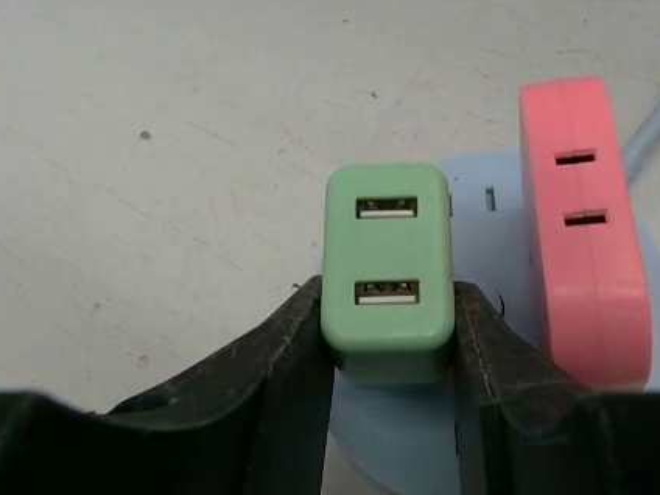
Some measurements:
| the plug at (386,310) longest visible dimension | 4.5 centimetres |
